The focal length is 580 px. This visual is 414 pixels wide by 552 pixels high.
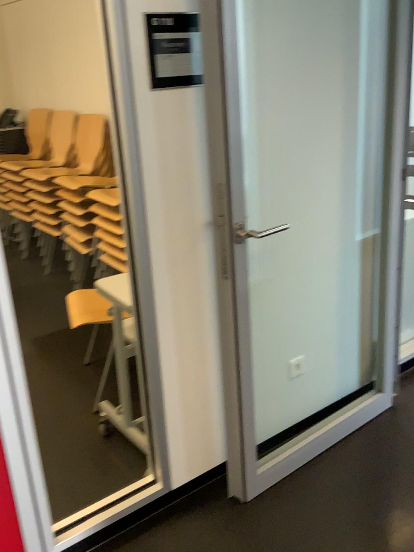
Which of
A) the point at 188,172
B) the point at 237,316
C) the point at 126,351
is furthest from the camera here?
the point at 126,351

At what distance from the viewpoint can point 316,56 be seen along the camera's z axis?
2.08 meters

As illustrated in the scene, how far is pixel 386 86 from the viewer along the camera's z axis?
7.11ft

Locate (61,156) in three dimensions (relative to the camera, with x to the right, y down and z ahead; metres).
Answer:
(-1.11, -0.92, 4.40)

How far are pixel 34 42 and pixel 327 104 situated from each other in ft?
10.8

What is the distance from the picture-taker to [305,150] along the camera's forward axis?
2167 millimetres

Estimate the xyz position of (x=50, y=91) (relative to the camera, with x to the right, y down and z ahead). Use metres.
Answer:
(-1.26, -1.49, 4.61)

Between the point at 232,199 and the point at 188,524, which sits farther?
the point at 188,524

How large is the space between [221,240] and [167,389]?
60 cm

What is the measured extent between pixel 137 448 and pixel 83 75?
3.03 m

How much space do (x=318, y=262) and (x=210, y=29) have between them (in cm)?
111

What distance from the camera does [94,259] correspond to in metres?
3.54

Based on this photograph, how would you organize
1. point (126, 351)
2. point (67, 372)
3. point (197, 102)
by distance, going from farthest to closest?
point (67, 372) > point (126, 351) > point (197, 102)

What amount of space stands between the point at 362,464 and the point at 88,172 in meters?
2.63

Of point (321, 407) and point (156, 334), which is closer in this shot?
point (156, 334)

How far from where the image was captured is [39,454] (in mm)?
2530

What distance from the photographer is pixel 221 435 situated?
215 cm

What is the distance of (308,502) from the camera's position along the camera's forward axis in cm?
216

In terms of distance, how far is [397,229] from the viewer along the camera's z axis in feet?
7.83

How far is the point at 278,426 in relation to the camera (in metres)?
2.45

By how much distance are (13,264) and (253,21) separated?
2283mm

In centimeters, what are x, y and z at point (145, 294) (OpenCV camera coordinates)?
(-20, 6, 188)
